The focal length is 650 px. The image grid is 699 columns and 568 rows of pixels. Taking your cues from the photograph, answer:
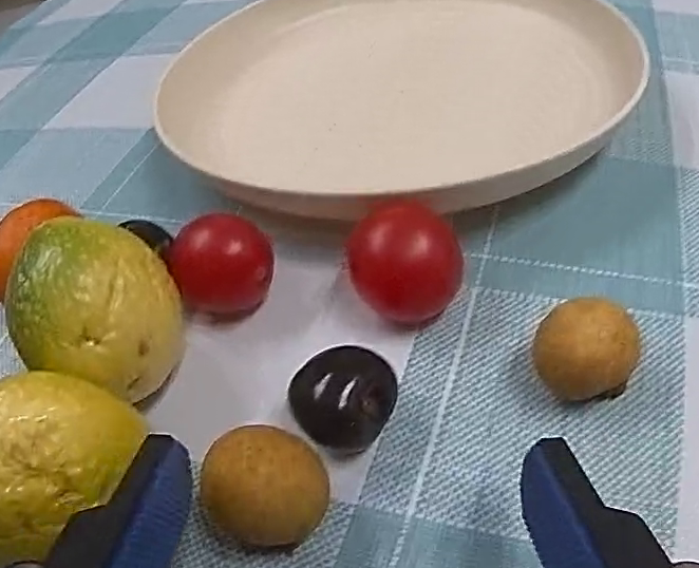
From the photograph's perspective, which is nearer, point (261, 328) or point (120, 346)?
point (120, 346)

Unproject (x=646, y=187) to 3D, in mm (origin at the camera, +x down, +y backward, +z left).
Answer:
(-33, -203, -101)

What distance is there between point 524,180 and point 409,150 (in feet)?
0.20

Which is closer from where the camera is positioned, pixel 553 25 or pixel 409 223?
pixel 409 223

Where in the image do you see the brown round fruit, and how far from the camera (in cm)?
[262,487], 12.5 cm

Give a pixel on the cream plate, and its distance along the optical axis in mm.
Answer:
(402,91), 261 mm

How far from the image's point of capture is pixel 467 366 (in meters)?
0.17

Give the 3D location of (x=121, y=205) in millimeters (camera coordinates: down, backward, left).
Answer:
(-31, -245, 90)

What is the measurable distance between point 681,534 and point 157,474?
4.31 inches

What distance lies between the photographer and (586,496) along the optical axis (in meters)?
0.09

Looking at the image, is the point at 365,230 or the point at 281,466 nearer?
the point at 281,466

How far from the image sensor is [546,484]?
101 millimetres

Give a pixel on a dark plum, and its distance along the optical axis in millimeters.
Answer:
[341, 383], 143 millimeters

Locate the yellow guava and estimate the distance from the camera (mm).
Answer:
(37, 466), 114 mm

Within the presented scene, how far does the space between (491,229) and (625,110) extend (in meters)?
0.06

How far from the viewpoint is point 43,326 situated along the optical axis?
0.14 m

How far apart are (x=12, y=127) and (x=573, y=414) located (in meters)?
0.33

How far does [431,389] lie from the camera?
6.38 inches

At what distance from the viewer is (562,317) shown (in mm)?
144

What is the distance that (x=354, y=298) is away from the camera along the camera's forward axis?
0.617ft

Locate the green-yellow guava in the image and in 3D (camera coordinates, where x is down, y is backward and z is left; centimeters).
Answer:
(95,307), at (0.5, -14.4, 6.0)

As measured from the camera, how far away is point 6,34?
47.1 centimetres
